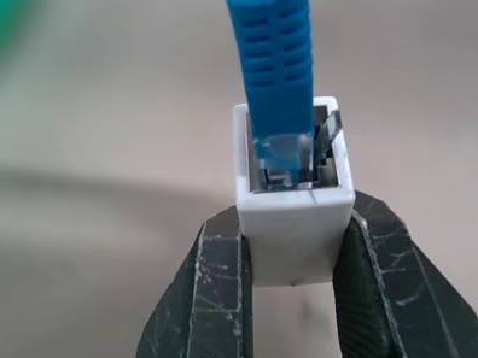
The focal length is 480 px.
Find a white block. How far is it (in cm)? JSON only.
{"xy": [295, 229], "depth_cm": 7.9}
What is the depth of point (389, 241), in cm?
7.2
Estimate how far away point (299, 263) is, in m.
0.087
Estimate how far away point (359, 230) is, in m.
0.076
